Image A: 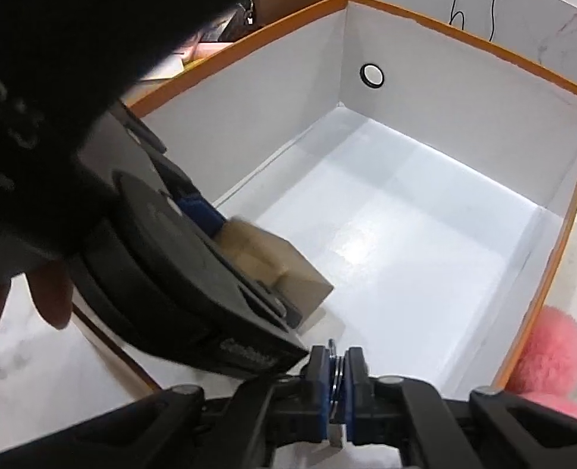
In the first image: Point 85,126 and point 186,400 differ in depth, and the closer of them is point 85,126.
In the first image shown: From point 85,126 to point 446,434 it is 0.08m.
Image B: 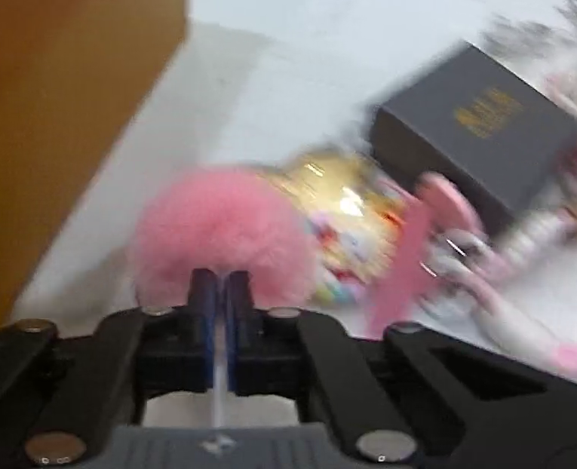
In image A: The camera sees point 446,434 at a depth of 0.07m.
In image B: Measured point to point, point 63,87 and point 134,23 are 0.06m apart.
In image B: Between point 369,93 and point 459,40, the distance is 0.08m.
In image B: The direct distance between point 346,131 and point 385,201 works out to 0.06m.
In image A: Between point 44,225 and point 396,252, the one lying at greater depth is point 396,252.
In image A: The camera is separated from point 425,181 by 0.34m.
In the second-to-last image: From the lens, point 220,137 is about 0.29m away.
